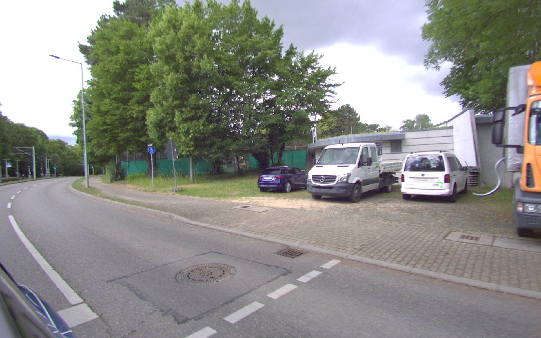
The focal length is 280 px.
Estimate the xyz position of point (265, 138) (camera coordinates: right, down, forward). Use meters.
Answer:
(-0.03, -2.53, 24.63)

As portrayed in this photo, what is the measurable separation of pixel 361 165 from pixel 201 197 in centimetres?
724

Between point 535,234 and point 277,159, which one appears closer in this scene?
point 535,234

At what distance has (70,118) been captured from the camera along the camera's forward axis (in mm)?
45624

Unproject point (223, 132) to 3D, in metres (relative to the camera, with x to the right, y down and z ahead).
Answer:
(-3.53, -2.83, 23.15)

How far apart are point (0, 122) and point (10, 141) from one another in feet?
29.1

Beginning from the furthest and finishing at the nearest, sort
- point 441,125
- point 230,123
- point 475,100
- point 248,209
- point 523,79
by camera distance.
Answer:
1. point 475,100
2. point 230,123
3. point 441,125
4. point 248,209
5. point 523,79

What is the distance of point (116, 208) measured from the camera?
1119 cm

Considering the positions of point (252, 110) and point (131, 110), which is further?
point (131, 110)

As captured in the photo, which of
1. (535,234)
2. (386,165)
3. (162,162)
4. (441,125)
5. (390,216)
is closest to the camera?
(535,234)

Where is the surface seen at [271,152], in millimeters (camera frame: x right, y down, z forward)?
(487, -1340, 25582)

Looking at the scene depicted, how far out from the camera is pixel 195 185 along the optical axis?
18241 millimetres

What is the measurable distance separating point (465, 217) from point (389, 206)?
2386 mm

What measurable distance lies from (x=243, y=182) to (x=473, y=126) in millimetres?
13102

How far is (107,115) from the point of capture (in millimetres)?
24375

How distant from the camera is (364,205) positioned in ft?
32.9

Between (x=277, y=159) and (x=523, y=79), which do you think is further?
(x=277, y=159)

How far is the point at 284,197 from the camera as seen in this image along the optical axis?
12.7m

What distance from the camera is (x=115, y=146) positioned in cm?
2336

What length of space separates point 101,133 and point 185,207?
696 inches

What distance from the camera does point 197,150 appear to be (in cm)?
1879

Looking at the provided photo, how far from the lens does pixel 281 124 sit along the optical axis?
20.8 meters

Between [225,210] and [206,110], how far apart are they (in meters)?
11.2
